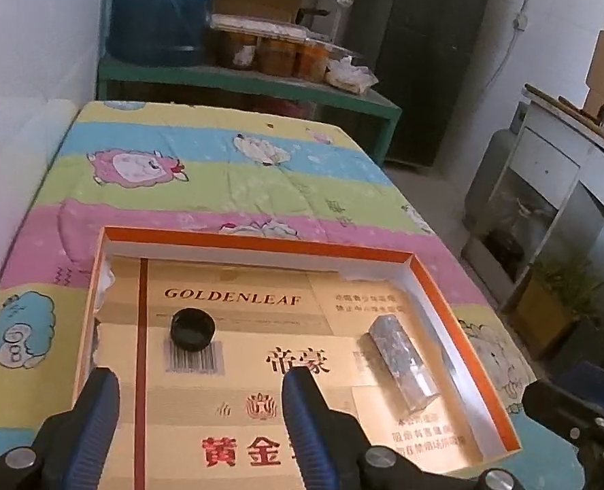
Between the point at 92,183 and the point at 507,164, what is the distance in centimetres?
147.9

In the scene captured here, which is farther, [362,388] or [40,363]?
[362,388]

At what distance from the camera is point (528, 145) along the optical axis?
135.6cm

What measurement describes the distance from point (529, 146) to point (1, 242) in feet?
5.165

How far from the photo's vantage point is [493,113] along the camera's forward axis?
6.847ft

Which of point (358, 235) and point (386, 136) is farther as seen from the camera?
point (386, 136)

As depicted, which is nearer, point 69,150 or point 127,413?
point 127,413

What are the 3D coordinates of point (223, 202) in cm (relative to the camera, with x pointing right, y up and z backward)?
(-8.6, 4.7, -45.3)

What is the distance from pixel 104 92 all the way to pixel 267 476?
3.048 feet

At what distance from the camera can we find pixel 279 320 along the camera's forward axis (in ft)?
1.064

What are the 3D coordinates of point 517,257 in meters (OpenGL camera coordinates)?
(0.860, -0.037, -1.493)

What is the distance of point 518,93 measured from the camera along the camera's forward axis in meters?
1.921

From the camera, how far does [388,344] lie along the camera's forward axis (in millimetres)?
320

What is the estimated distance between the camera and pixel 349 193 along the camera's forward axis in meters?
0.569

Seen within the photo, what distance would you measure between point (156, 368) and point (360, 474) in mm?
205

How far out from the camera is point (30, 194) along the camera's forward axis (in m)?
0.367

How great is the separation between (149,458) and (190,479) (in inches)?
1.04

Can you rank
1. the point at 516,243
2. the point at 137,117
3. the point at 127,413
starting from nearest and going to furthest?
the point at 127,413 < the point at 137,117 < the point at 516,243

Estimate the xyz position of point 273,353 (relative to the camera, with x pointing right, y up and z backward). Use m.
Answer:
(-0.019, -0.077, -0.291)

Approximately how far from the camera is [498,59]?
6.540ft

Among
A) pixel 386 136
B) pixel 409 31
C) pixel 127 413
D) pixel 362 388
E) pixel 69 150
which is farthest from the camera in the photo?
pixel 409 31

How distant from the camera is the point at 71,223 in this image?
13.69 inches

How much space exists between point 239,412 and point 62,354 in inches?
4.91
